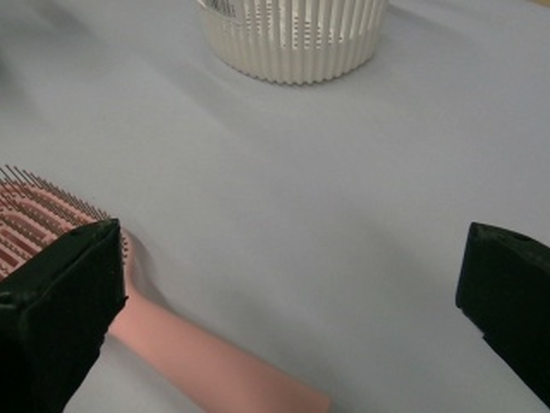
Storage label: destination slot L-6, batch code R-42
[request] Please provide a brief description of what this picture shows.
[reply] A pink hairbrush and a white ribbed container rest on a pale grey surface, with two dark gripper jaws visible at the edges.
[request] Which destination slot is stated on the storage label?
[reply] L-6
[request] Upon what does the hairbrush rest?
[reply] The hairbrush rests on a plain, pale grey surface.
[request] Going by depth from the camera, is the surface at (354, 107) the nearer one relative to the surface at (220, 236)?
[reply] no
[request] If I'm looking through this camera, how far away is the surface at (356, 42), in centimeters? Number only.
[reply] 25.4
[request] Are the camera and the handle near (207, 362) separated by more than 10cm?
[reply] yes
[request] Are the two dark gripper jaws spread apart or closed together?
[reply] Spread apart
